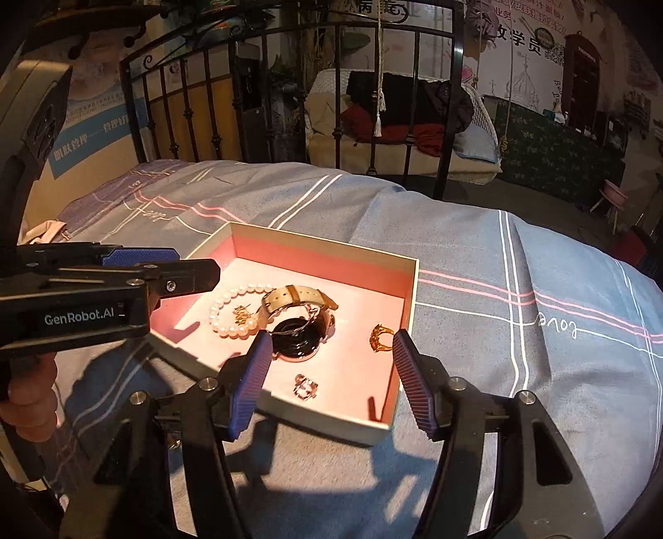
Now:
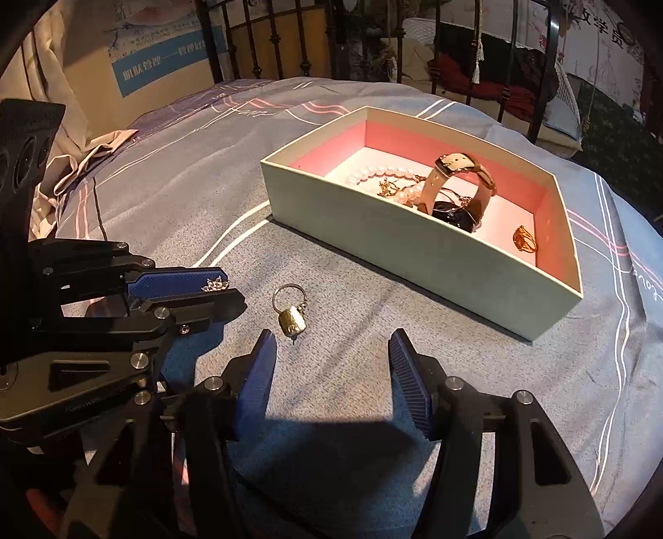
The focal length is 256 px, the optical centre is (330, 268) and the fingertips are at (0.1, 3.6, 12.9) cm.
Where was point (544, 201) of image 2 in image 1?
[410, 287]
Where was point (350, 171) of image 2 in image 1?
[213, 298]
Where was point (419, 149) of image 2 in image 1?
[283, 256]
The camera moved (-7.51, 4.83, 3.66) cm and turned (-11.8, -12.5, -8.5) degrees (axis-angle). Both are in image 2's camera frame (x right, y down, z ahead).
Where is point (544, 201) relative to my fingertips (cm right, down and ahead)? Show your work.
Same point in image 1: (410, 287)
Lens distortion: too large to triangulate
Estimated depth ≈ 16.3 cm
Right of the camera ≈ 19.2 cm
Down from the camera ≈ -6.0 cm
From the fingertips = (right, down, depth) - fingertips = (19.2, -6.0, 16.3) - (0.1, 3.6, 12.9) = (19.1, -9.6, 3.4) cm
Is that point where the fingertips would close? no
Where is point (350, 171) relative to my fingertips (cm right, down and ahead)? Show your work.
Same point in image 1: (213, 298)
Lens distortion: too large to triangulate
Estimated depth ≈ 22.1 cm
Right of the camera ≈ 1.9 cm
Down from the camera ≈ -8.8 cm
From the fingertips = (right, down, depth) - fingertips = (1.9, -8.8, 22.1) - (0.1, 3.6, 12.9) = (1.8, -12.4, 9.2) cm
Is that point where the fingertips would close? no
